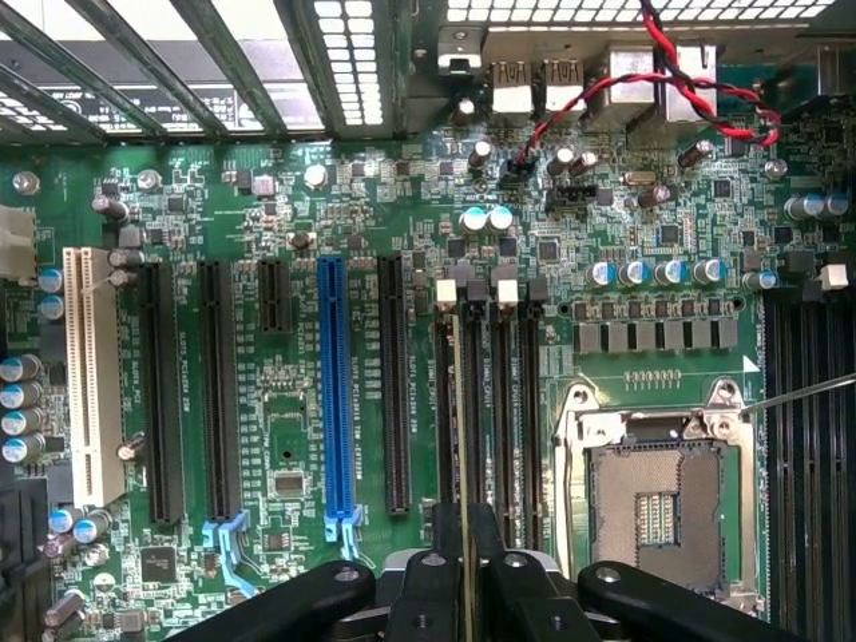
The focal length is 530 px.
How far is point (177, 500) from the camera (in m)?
0.185
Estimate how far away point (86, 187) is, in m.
0.184
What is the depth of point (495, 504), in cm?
19.2
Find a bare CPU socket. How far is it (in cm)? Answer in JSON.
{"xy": [658, 502], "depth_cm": 19.5}
